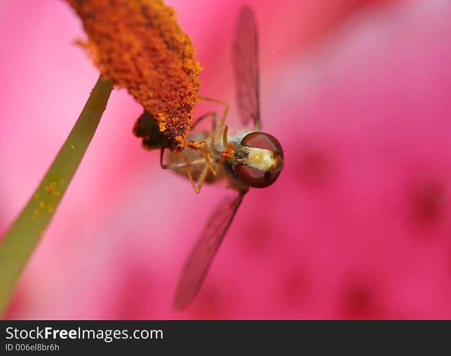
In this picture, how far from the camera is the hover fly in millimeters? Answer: 43 mm
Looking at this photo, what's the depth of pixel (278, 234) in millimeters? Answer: 50 mm
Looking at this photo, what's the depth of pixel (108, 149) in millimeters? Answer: 53 mm
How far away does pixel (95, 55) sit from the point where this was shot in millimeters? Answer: 31 mm
